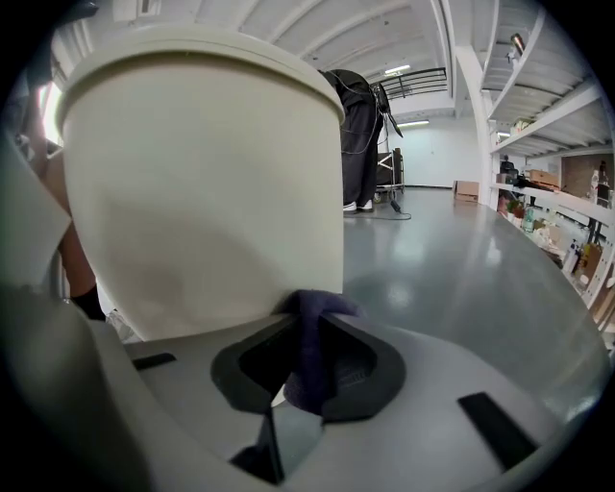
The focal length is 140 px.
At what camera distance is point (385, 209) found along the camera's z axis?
1.376 metres

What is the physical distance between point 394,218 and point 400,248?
559 mm

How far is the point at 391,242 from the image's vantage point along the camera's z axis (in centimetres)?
65.8

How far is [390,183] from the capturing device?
216.7 centimetres

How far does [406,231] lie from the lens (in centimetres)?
77.0

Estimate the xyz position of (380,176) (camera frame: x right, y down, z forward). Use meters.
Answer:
(1.215, -1.116, 2.224)

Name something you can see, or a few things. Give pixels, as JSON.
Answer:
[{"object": "bin", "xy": [208, 183]}, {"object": "cloth", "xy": [312, 341]}]

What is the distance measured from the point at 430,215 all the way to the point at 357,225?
27.26 inches

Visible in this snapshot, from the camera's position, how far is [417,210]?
1.179 meters

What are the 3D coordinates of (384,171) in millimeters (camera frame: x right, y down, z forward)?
(1270, -1174, 2140)

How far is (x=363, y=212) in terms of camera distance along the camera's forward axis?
131.0 centimetres

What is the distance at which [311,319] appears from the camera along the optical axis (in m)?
0.102

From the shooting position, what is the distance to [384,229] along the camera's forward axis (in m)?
0.840

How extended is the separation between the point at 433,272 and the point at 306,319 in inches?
20.20

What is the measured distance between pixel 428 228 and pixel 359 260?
0.622m
